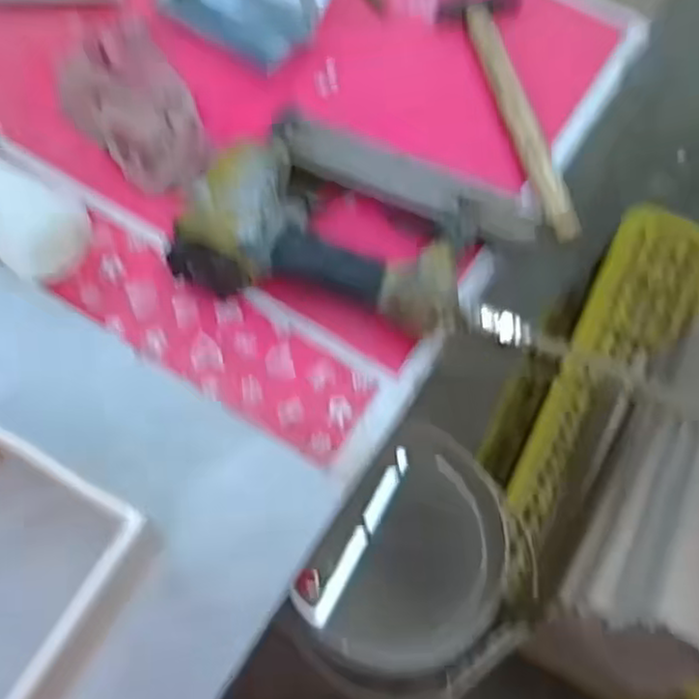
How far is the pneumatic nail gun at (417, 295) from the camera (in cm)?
50.6
